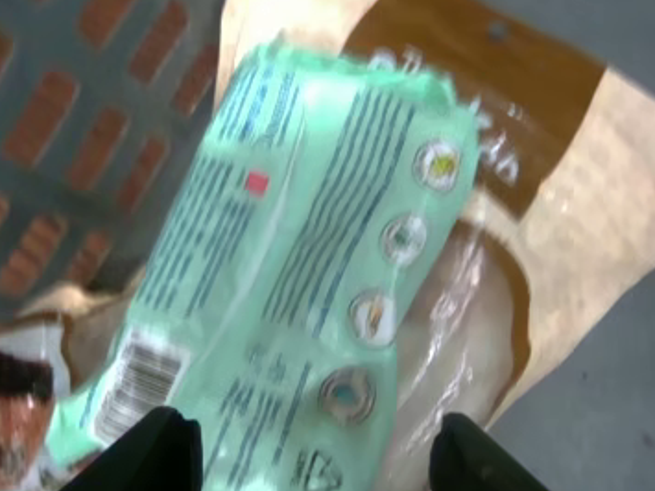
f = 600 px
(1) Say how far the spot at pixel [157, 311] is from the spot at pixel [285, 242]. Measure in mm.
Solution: approximately 35 millimetres
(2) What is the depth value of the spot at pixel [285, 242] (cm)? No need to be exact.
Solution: approximately 14 centimetres
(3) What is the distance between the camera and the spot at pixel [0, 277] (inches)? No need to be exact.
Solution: approximately 7 inches
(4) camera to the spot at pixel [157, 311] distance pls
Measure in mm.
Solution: approximately 143 millimetres
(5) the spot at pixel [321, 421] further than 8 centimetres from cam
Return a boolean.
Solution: true
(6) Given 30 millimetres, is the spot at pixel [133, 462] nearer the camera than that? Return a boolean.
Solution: false
